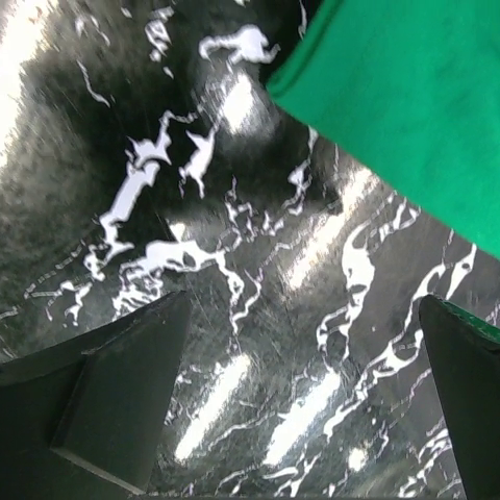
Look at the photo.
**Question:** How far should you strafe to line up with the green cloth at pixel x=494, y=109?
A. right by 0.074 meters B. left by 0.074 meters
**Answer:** A.

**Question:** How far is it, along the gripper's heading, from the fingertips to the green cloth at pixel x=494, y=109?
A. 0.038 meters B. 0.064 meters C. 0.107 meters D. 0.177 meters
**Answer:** B.

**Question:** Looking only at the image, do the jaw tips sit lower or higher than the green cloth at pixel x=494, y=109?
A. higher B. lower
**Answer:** B.

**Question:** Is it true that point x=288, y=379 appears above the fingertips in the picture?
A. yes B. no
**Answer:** B.

